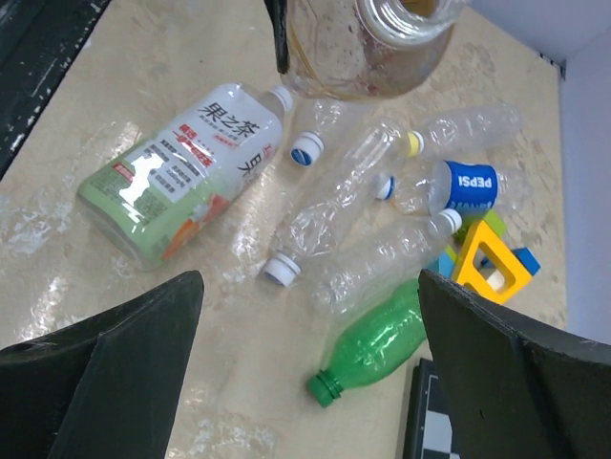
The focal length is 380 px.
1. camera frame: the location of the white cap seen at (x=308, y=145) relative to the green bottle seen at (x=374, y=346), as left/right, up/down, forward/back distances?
left by 2.5 in; up by 7.8 in; forward by 1.7 in
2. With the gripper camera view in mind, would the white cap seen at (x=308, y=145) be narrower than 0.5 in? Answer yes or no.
no
